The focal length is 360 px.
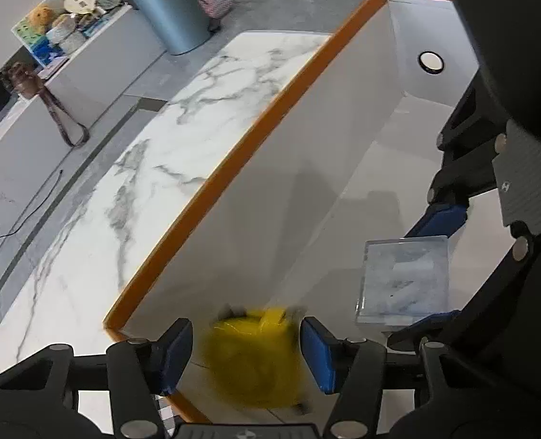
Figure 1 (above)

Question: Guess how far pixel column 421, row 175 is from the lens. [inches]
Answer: about 9.8 in

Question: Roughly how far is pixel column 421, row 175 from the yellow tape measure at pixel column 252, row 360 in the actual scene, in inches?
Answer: about 7.2 in

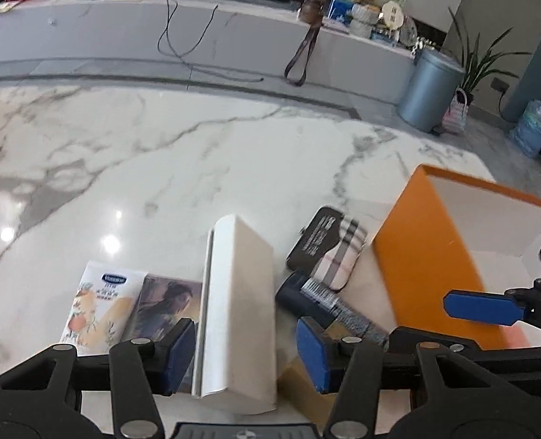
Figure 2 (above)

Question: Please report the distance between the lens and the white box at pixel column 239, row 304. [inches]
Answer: about 10.0 in

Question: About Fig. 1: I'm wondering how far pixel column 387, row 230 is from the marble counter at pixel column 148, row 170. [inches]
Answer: about 10.4 in

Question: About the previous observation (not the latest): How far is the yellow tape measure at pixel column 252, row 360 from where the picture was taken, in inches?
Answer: about 5.6 in

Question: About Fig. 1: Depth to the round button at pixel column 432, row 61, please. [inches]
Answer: about 10.1 in

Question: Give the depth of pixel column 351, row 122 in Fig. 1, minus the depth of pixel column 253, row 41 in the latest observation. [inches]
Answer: -51.3 in

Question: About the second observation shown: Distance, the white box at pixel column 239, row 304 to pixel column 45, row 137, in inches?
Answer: about 14.1 in

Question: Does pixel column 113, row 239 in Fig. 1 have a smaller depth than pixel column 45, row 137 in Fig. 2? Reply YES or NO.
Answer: YES

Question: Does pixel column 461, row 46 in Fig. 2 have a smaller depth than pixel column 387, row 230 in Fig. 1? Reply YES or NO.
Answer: NO

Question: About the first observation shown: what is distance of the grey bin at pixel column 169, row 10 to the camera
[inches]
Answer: about 51.3 in

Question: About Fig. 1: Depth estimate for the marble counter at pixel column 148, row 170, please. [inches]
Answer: about 14.8 in

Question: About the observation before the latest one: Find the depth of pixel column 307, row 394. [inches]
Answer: about 7.4 in

